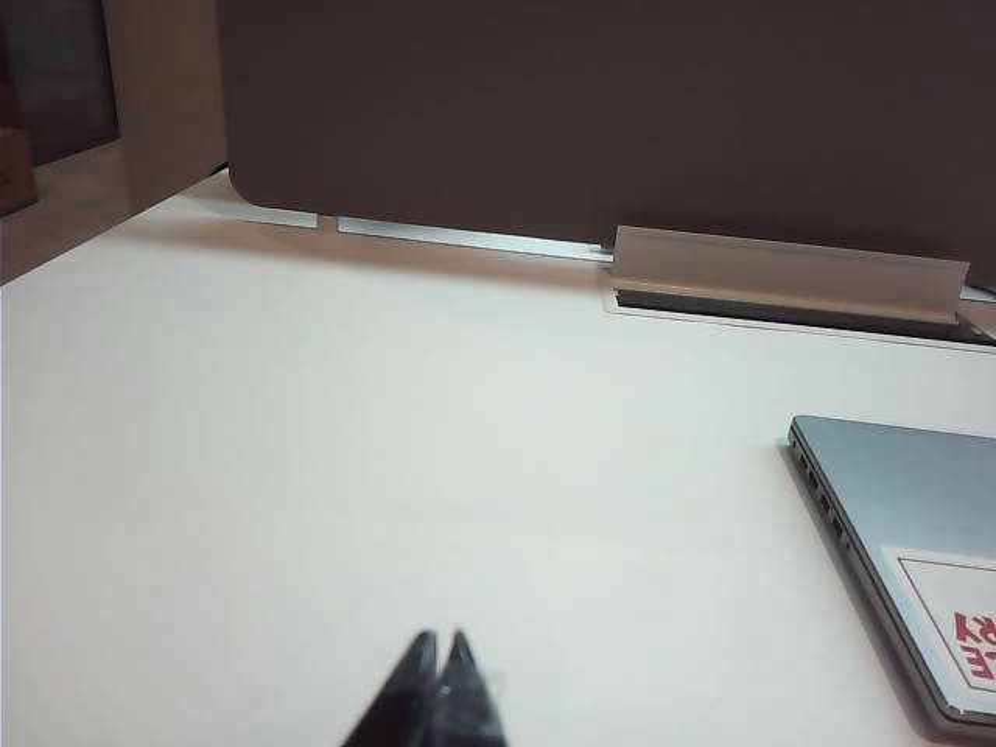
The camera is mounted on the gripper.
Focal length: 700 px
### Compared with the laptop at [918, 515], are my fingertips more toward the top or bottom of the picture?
bottom

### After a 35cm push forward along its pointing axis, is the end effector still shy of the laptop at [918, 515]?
no

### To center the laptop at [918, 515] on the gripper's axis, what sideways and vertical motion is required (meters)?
right 0.23m, then down 0.17m

